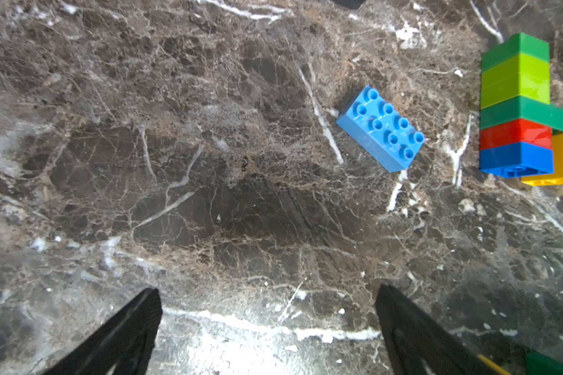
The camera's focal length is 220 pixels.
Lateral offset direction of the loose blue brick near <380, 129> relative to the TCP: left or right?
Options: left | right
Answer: right
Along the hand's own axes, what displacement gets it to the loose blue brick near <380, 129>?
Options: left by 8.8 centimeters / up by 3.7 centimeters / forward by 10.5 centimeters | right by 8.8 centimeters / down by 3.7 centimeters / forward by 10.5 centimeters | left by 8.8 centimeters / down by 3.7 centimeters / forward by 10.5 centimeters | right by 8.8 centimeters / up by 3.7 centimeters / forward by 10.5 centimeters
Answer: right by 8.8 centimeters / up by 3.7 centimeters / forward by 10.5 centimeters
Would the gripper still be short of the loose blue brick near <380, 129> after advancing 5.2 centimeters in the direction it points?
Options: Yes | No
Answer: Yes
